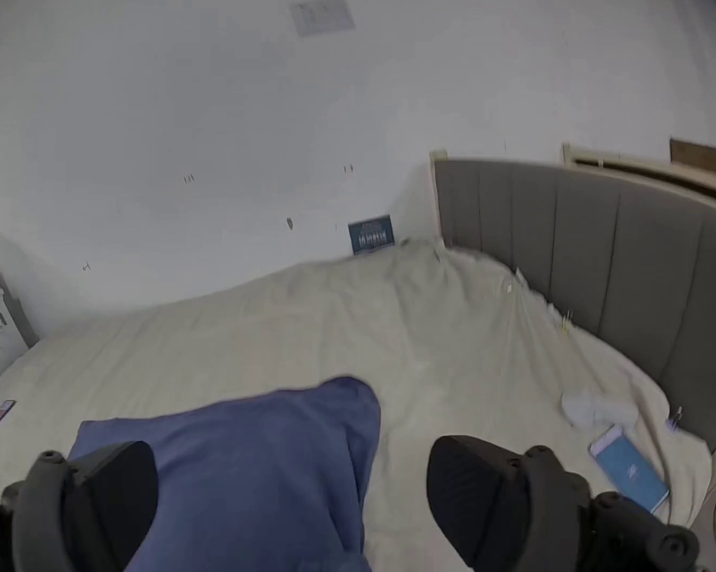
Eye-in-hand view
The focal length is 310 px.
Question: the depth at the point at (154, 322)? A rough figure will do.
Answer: 93 cm

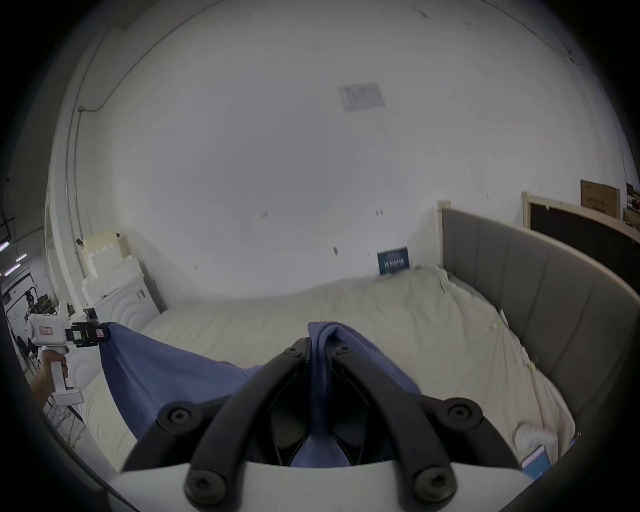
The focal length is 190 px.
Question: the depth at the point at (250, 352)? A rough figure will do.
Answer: 64 cm

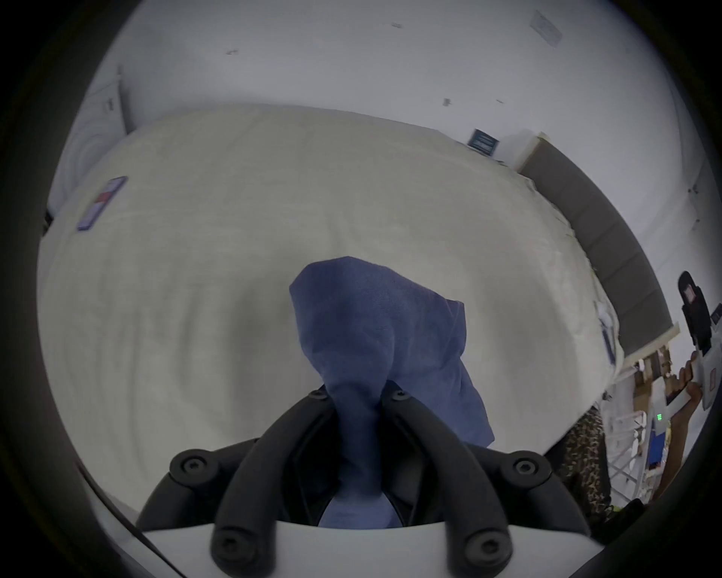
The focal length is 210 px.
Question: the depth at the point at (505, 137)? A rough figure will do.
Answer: 83 cm

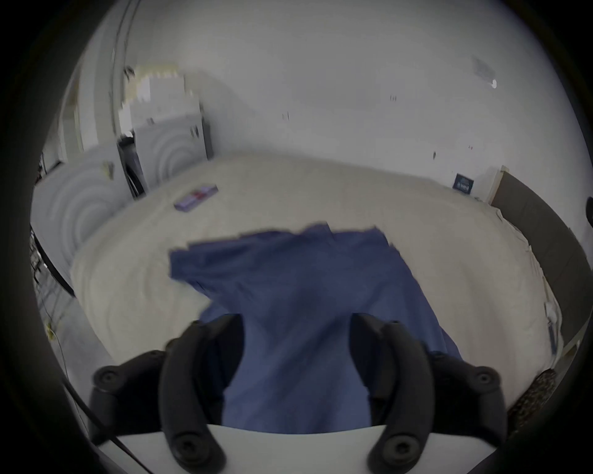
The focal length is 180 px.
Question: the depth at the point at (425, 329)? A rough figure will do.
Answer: 23 cm

